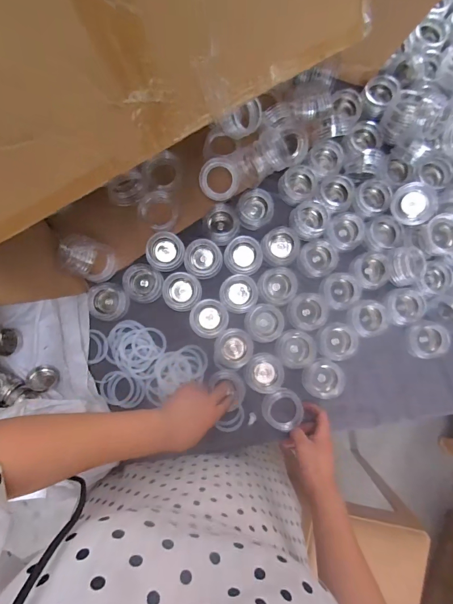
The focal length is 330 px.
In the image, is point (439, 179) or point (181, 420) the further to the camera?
point (439, 179)

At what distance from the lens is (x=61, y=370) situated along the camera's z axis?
0.54 metres

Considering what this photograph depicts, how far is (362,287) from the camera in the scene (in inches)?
21.43

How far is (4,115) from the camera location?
27.1cm

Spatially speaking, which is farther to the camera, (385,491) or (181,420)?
(385,491)

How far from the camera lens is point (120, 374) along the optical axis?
54.9cm

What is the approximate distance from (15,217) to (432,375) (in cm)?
62.3

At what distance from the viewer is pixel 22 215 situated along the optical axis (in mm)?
318

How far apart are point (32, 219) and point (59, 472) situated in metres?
0.26

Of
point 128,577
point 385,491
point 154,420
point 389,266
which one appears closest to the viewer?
point 128,577

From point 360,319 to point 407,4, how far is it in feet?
1.57

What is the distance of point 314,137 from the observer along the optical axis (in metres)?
0.56

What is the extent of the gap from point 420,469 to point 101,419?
1277mm

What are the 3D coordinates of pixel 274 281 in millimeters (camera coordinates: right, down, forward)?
(82, -35, 557)

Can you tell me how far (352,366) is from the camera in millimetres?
548

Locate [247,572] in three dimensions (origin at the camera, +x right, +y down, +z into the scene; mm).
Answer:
(15, 195, 236)

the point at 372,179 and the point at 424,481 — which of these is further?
the point at 424,481

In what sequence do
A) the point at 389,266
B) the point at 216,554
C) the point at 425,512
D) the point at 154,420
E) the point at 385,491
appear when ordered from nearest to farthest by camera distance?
the point at 216,554 → the point at 154,420 → the point at 389,266 → the point at 385,491 → the point at 425,512

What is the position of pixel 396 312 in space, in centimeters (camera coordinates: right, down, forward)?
(27.7, 1.7, 53.4)

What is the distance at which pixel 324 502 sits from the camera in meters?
0.42

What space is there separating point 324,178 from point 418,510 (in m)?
1.26

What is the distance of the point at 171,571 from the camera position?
217 mm

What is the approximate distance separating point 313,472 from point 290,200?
0.43 meters
